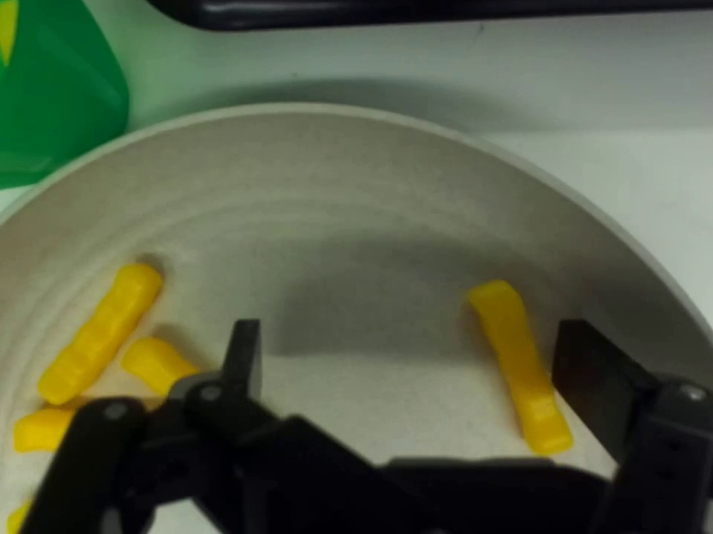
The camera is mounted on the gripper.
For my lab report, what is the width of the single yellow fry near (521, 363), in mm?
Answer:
It's about 12 mm across.
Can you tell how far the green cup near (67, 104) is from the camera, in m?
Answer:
Depth: 0.135 m.
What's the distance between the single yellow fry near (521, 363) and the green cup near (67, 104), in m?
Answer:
Roughly 0.145 m in a straight line.
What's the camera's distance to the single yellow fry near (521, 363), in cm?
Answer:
Looks like 16.4 cm.
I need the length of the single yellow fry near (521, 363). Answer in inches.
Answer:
Maybe 2.2 in.
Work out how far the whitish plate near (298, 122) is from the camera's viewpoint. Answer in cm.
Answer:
Depth: 14.4 cm.
